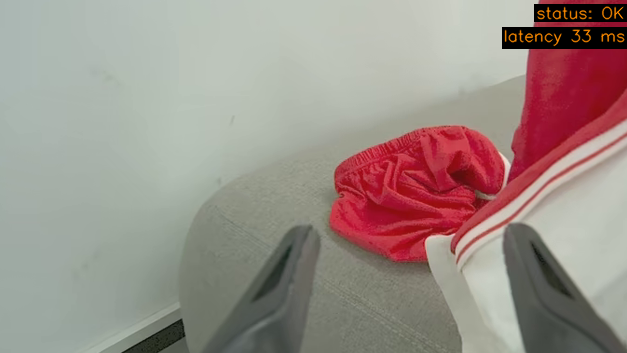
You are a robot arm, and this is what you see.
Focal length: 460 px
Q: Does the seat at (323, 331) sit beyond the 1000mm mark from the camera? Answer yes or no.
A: no
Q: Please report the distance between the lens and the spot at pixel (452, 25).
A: ~1027mm
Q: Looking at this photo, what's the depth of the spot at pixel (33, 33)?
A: ~499mm
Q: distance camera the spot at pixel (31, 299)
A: ~593mm
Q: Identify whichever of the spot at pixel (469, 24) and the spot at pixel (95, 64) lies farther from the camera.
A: the spot at pixel (469, 24)
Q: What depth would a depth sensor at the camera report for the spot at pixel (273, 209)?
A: ~513mm
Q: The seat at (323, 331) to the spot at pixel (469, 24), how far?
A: ~911mm
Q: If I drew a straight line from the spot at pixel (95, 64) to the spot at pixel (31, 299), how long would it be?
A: ~290mm
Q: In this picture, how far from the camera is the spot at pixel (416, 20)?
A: ~925mm
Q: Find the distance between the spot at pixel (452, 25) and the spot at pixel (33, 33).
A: ~819mm
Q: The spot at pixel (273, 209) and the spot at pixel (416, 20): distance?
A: ~600mm
